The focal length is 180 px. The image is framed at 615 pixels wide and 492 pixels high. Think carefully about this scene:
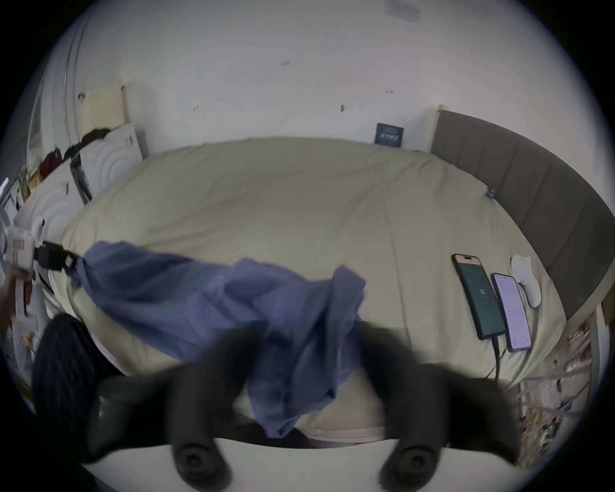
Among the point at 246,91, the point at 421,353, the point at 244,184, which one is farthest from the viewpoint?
the point at 246,91

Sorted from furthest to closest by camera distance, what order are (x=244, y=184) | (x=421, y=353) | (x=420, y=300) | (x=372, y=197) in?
1. (x=244, y=184)
2. (x=372, y=197)
3. (x=420, y=300)
4. (x=421, y=353)

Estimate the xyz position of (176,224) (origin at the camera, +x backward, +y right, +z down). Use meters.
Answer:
(-0.316, -0.273, -0.046)

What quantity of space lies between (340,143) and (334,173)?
474mm

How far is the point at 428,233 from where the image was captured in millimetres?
303

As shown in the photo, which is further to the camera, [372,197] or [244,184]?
[244,184]

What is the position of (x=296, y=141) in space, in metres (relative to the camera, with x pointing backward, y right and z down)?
(-0.843, -0.058, -0.546)

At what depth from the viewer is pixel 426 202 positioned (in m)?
0.382

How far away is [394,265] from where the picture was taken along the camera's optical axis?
0.252m

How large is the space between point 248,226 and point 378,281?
0.230 meters

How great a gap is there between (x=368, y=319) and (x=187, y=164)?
2.764 feet

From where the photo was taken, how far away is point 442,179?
499mm

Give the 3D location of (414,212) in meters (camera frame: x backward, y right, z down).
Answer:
(-0.350, 0.233, -0.073)

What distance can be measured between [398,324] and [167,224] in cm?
45.6

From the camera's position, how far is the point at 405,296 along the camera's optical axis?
215 mm

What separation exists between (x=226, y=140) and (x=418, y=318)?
1360 millimetres

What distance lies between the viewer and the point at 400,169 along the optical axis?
0.532 m

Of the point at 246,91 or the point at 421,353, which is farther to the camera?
the point at 246,91

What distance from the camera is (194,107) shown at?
850 millimetres

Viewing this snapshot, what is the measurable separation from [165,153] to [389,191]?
1.392 meters

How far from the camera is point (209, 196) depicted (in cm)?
39.0

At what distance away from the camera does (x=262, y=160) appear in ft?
1.858

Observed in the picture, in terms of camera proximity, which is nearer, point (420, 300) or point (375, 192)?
point (420, 300)
